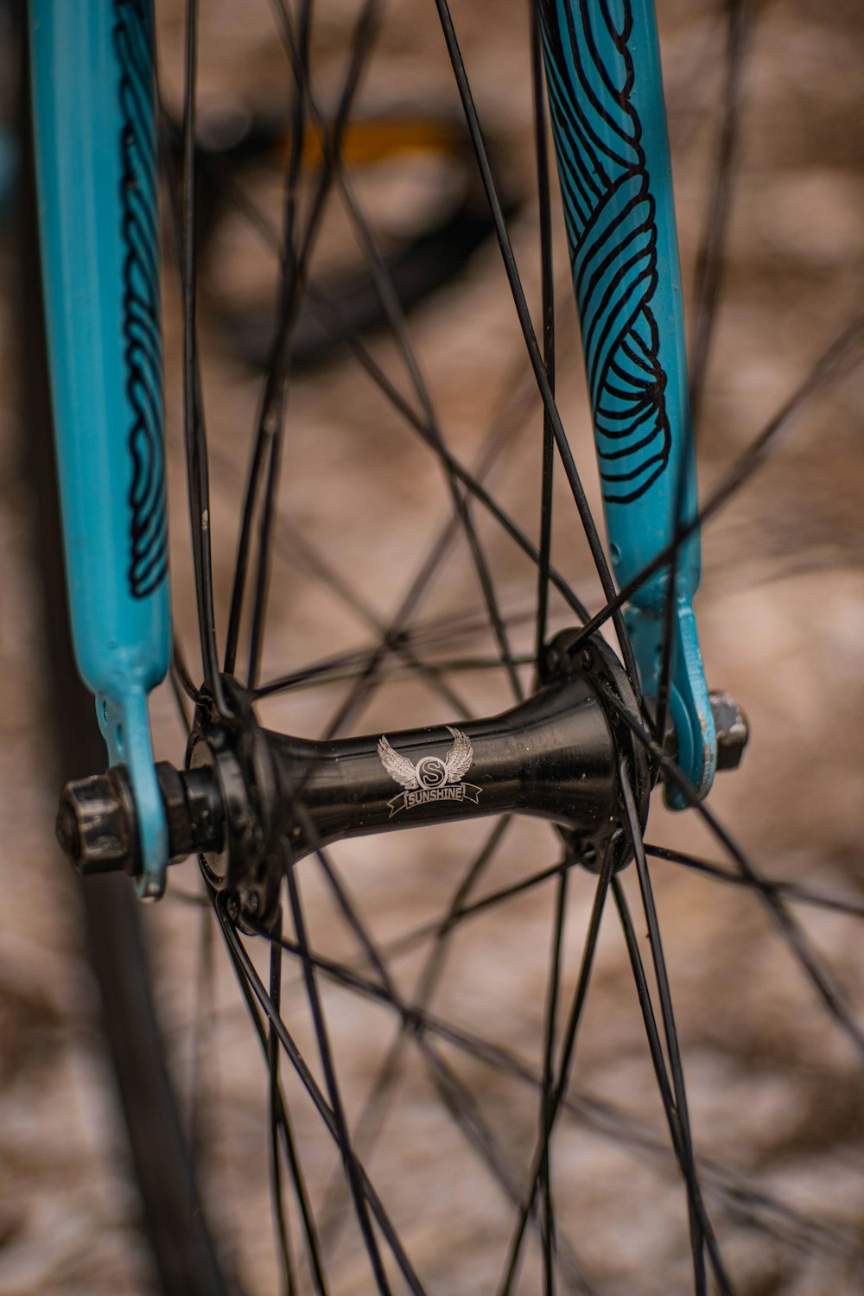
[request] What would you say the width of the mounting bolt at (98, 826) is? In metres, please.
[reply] About 0.02 metres across.
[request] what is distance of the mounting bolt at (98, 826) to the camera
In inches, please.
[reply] About 14 inches.
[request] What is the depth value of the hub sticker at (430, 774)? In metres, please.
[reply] Approximately 0.37 metres.
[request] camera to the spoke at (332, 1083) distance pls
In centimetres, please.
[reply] About 36 centimetres.
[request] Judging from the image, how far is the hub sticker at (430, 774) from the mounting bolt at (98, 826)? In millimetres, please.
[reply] Around 64 millimetres.
